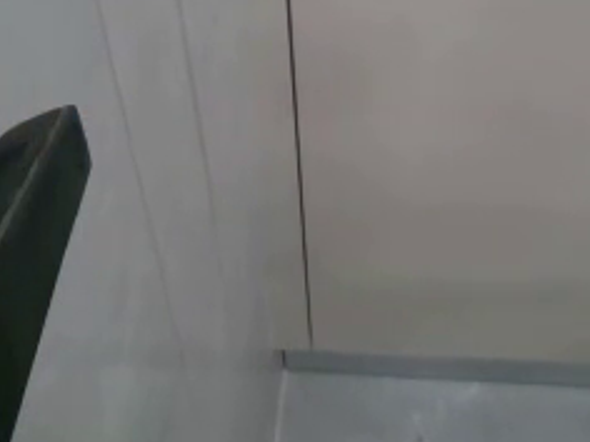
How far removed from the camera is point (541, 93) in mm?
520

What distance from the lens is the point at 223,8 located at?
17.95 inches

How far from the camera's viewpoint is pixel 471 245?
63.3cm

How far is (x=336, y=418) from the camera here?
2.666 feet

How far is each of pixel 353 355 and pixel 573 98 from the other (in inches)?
14.59

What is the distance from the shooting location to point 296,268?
26.41 inches

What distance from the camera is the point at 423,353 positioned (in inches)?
29.46

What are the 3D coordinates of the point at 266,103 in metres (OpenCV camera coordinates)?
(-0.018, -0.079, 0.543)

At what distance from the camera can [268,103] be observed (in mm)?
543

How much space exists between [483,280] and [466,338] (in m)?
0.081

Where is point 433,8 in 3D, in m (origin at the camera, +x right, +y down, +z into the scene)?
(0.084, -0.129, 0.481)

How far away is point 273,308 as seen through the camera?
71.1 centimetres

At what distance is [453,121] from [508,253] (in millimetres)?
144

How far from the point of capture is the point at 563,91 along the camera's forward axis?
518 mm

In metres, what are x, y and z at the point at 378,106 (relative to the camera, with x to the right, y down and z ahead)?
(0.057, -0.077, 0.541)
